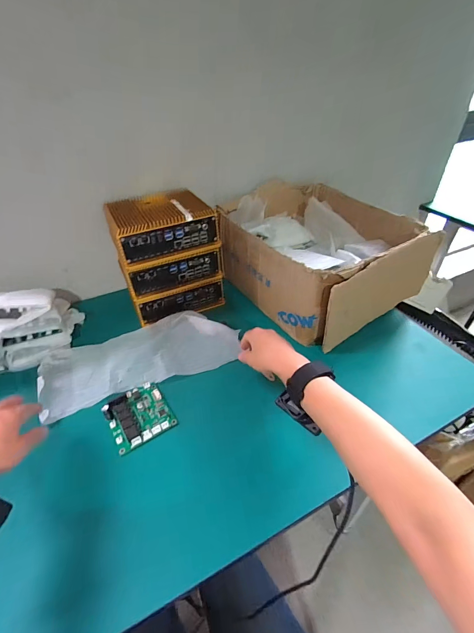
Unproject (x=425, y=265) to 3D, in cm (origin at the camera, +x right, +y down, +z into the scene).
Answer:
(36.3, -9.7, 59.5)

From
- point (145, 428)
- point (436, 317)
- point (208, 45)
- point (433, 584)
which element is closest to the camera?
point (433, 584)

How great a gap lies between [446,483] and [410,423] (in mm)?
279

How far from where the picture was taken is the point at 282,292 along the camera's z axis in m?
0.570

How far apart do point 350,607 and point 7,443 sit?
3.254 ft

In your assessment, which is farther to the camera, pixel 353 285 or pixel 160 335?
pixel 160 335

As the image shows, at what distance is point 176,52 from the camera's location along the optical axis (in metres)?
0.693

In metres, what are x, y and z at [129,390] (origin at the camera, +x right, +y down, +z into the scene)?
(-0.178, 0.121, 0.512)

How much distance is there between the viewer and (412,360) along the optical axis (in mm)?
577

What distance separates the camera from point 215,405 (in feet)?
1.597

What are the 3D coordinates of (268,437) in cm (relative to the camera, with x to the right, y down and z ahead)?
(4.5, 17.3, 44.5)

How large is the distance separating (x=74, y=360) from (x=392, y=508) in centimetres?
54.3

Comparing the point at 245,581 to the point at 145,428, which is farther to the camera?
the point at 245,581

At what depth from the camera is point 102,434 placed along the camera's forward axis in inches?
17.97

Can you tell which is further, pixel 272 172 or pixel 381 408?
pixel 272 172

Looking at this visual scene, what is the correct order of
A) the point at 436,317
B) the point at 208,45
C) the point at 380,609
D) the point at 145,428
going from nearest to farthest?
the point at 145,428 < the point at 208,45 < the point at 380,609 < the point at 436,317

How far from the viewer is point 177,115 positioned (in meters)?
0.784

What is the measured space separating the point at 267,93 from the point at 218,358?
639 mm

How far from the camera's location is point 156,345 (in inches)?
23.36

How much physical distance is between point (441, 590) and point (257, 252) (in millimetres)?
499

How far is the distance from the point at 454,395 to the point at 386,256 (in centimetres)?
26.1

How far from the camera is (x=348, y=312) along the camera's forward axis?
527 mm

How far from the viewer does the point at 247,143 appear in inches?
31.83
